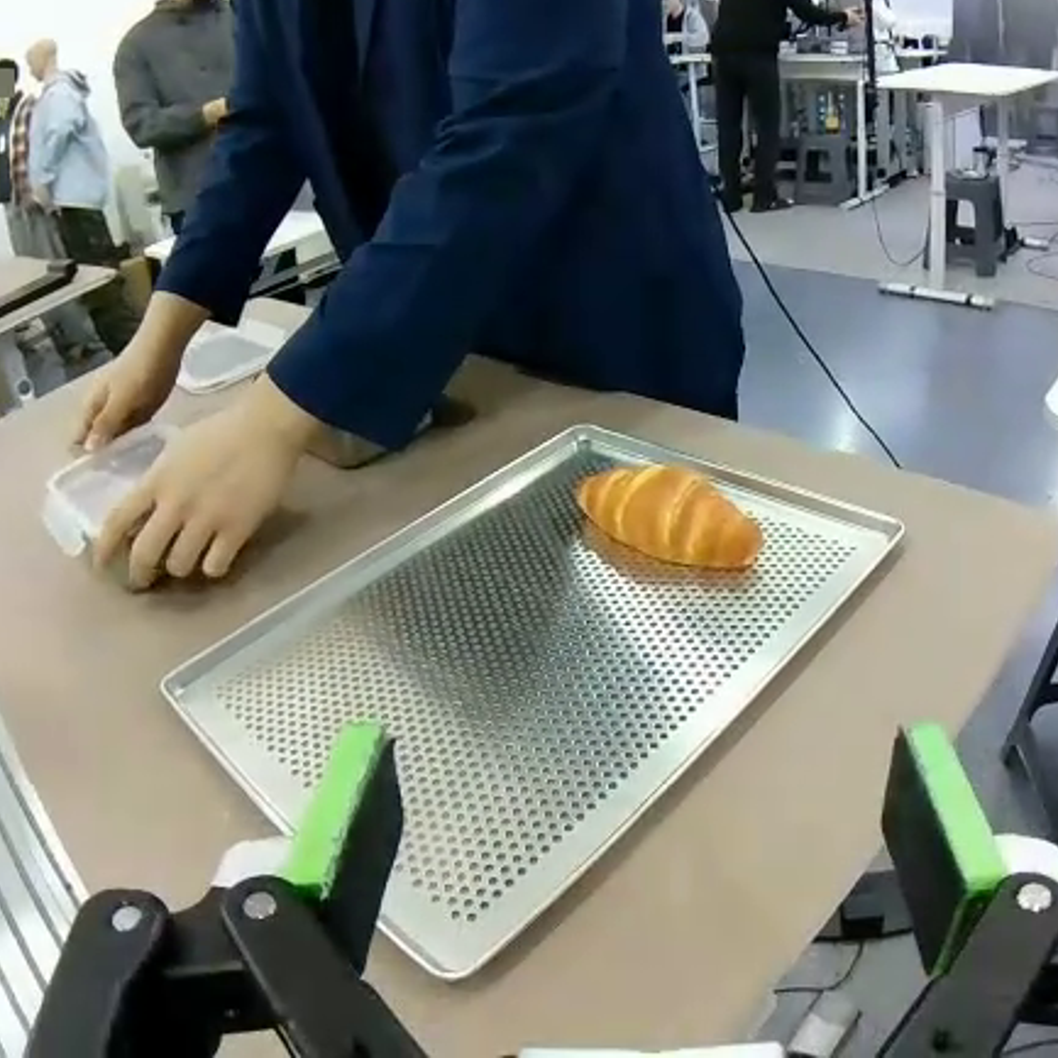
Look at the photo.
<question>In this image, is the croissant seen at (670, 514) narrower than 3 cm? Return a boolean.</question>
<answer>false</answer>
